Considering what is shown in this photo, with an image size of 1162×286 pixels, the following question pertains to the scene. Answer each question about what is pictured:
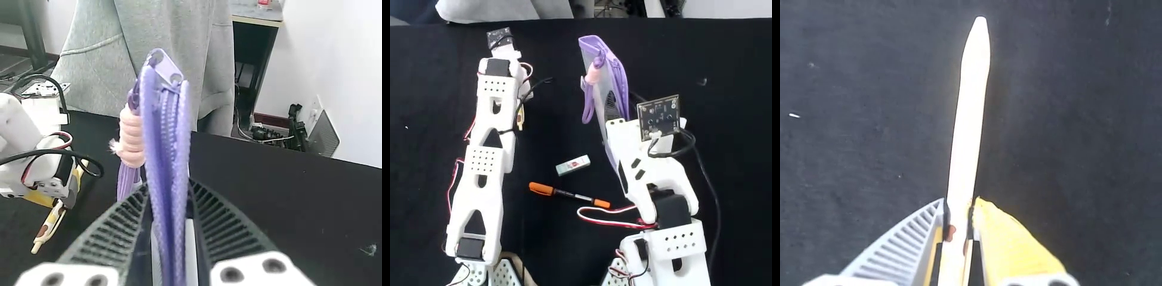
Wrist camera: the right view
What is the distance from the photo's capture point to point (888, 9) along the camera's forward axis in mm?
118

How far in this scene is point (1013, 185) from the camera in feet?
0.46

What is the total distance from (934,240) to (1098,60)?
0.366ft

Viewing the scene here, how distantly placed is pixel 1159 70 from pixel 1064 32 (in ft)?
0.18

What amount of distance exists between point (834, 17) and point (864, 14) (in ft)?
0.04

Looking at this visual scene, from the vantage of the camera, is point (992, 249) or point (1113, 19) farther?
point (1113, 19)

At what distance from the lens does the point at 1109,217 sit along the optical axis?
0.15m

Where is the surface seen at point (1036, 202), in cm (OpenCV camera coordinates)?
(3.9, 3.3, 14.5)

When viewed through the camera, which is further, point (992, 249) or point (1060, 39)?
point (1060, 39)

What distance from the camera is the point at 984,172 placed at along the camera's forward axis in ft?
0.45

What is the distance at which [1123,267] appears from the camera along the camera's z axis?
161mm

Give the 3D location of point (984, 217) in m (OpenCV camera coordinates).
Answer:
(0.008, 0.031, 0.110)

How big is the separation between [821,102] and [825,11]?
3.9cm

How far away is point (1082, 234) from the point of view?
15.3 cm

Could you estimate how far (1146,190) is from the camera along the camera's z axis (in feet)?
0.49

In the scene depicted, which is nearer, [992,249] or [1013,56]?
[992,249]

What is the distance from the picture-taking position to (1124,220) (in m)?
0.15

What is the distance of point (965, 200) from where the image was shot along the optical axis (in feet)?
0.39

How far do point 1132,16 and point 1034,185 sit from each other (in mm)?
94

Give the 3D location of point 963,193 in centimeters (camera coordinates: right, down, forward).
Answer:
(0.0, 2.3, 11.8)
